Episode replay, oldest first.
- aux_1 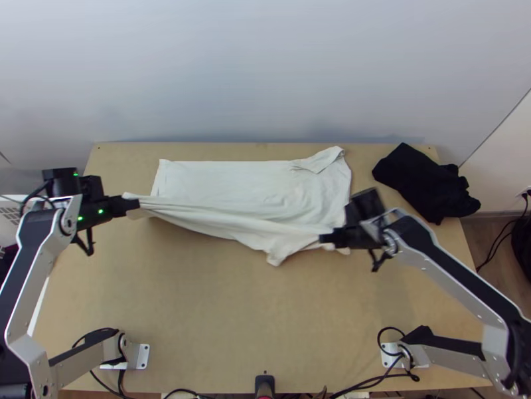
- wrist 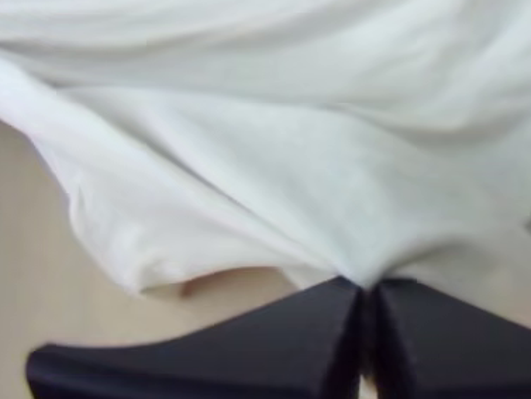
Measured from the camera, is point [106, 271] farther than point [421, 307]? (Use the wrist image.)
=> yes
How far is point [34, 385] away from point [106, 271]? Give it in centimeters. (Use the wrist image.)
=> 25.3
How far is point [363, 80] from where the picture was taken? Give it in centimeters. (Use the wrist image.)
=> 22.0
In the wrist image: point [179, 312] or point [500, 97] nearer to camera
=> point [500, 97]
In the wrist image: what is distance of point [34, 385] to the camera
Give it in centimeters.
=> 4.5
